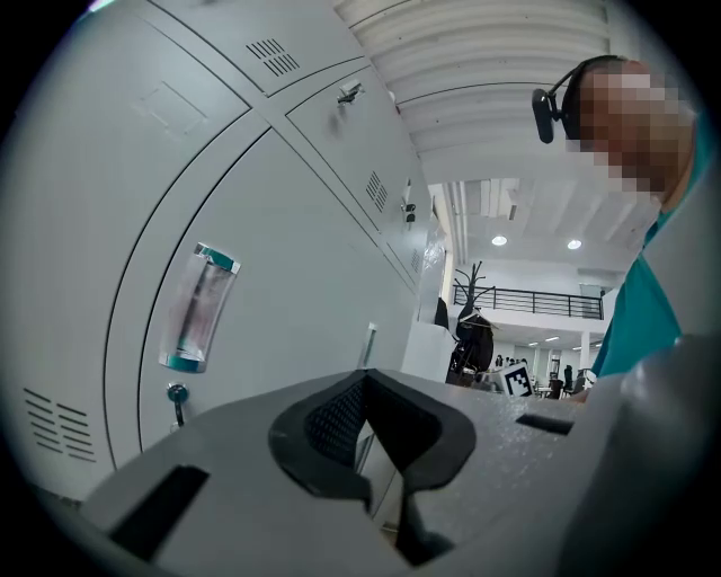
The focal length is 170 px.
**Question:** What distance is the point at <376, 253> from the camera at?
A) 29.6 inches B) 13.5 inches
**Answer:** B) 13.5 inches

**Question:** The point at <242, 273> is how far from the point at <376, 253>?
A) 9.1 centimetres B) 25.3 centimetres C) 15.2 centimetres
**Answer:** B) 25.3 centimetres

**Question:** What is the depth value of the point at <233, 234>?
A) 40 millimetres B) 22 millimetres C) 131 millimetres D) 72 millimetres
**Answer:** C) 131 millimetres

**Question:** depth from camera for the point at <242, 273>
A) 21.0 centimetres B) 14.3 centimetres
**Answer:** B) 14.3 centimetres

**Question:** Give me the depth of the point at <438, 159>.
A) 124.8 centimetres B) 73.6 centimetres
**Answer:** A) 124.8 centimetres

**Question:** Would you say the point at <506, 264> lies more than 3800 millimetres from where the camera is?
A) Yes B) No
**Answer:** A) Yes

